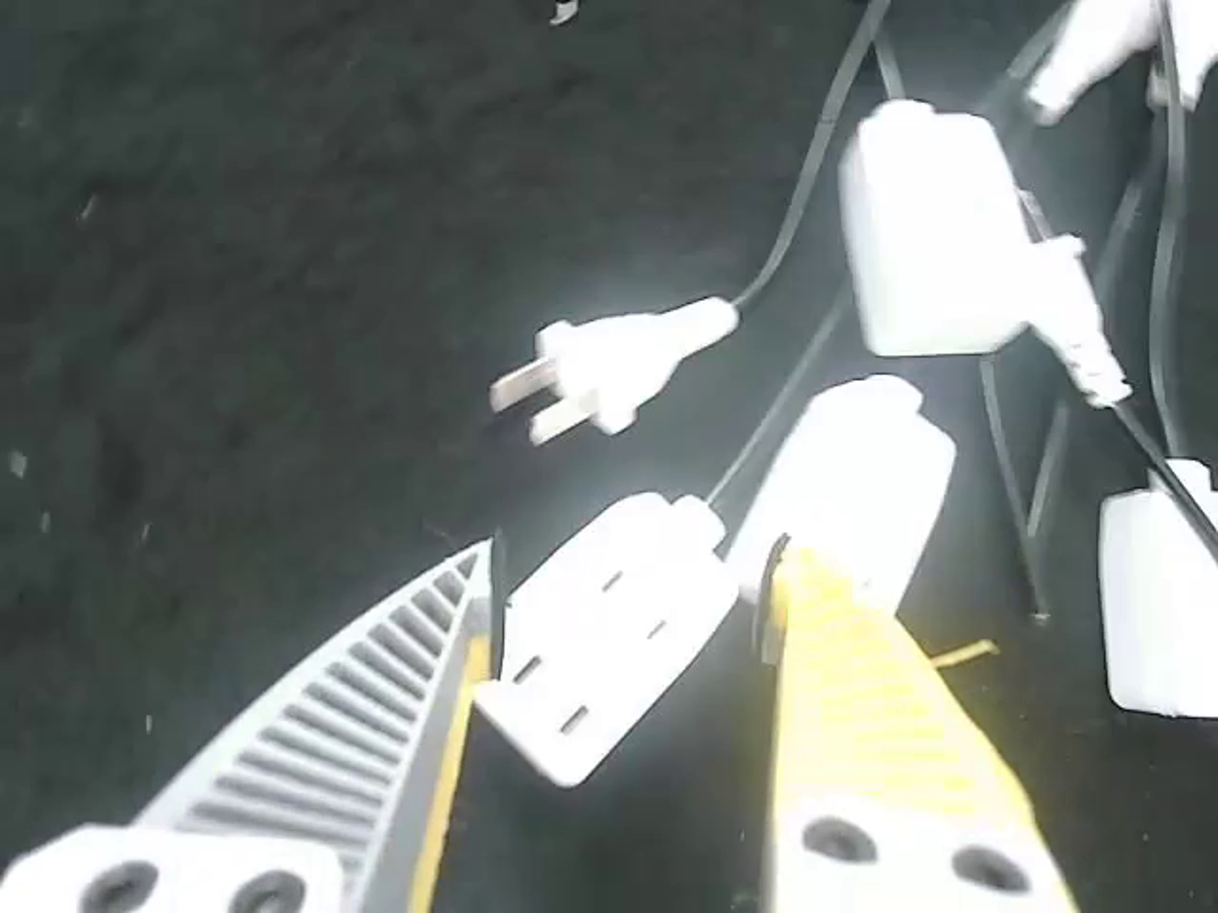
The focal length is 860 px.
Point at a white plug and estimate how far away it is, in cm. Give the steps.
Pixel: (606, 366)
Edge pixels: (608, 318), (626, 427)
Size in the image = sqrt((626 - 608)^2 + (427 - 318)^2) = 110 px
True size ≈ 2.1 cm
Depth = focal length * true size / size in the image = 860 * 2.1 / 110 = 16.4 cm
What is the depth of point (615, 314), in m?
0.171
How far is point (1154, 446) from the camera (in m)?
0.185
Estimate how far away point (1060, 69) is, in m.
0.199
